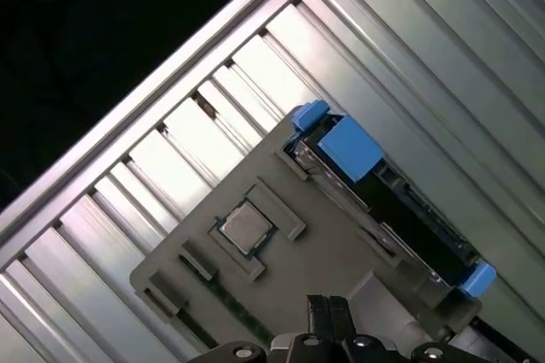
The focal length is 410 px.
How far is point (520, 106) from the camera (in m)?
0.357
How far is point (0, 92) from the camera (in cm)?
114.9
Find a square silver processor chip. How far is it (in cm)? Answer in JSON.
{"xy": [247, 228], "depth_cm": 33.0}
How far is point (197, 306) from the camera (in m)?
0.334
